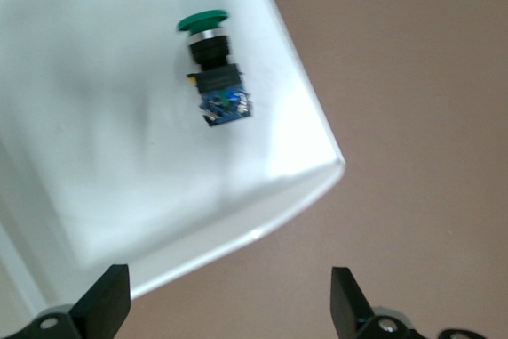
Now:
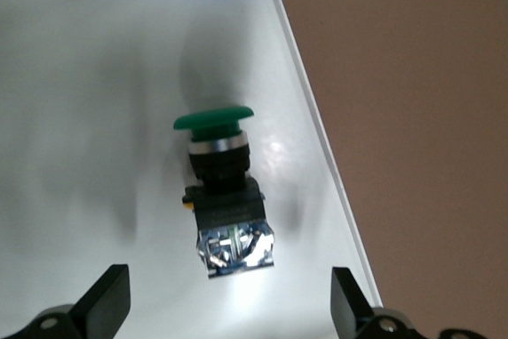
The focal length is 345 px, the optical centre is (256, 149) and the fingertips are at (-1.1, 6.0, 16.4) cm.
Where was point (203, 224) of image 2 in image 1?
[202, 89]
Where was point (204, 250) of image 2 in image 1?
[205, 109]
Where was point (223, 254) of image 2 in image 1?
[218, 111]
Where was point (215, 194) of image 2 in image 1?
[208, 69]
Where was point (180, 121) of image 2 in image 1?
[181, 23]
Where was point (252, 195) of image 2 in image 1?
[232, 67]
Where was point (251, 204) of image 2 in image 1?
[232, 73]
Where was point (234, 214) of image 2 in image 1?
[220, 80]
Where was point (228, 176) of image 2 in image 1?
[214, 56]
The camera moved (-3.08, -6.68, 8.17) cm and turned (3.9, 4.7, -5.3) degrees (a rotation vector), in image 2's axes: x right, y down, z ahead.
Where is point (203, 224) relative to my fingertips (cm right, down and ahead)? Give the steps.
Same point in image 1: (202, 89)
Lens distortion: small
With the camera's turn undone = (202, 89) rotated by (-3.9, -4.7, 5.3) degrees = (178, 106)
Disparity in y = 106 − 224 = -118 px
Pixels from centre = 106 − 149 = -43 px
Depth = (focal length × move down − pixels from centre × move ahead) ÷ disparity = (345 × (-6.68) − (-43) × 8.17) ÷ (-118) = (-2304.6 − (-351.31)) ÷ (-118) = -1953.29 ÷ (-118) = 16.6 cm
Right of the camera = (x − centre x) × depth ÷ focal length = (203 − 256) × 16.6 ÷ 345 = -2.6 cm
Down from the camera = (y − centre y) × depth ÷ focal length = (224 − 149) × 16.6 ÷ 345 = 3.6 cm
From the fingertips = (right, down, depth) − fingertips = (-2.6, 3.6, 16.6) − (-1.1, 6.0, 16.4) = (-1.5, -2.4, 0.2) cm
Would closing now pinch that exact spot? no
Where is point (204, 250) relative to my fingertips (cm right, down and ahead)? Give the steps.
Same point in image 1: (205, 109)
Lens distortion: small
With the camera's turn undone = (205, 109) rotated by (-3.9, -4.7, 5.3) degrees = (179, 126)
Disparity in y = 126 − 250 = -124 px
Pixels from centre = 126 − 149 = -23 px
Depth = (focal length × move down − pixels from centre × move ahead) ÷ disparity = (345 × (-6.68) − (-23) × 8.17) ÷ (-124) = (-2304.6 − (-187.91)) ÷ (-124) = -2116.69 ÷ (-124) = 17.1 cm
Right of the camera = (x − centre x) × depth ÷ focal length = (204 − 256) × 17.1 ÷ 345 = -2.6 cm
Down from the camera = (y − centre y) × depth ÷ focal length = (250 − 149) × 17.1 ÷ 345 = 5.0 cm
From the fingertips = (right, down, depth) − fingertips = (-2.6, 5.0, 17.1) − (-1.1, 6.0, 16.4) = (-1.5, -1.0, 0.7) cm
Would closing now pinch that exact spot? maybe
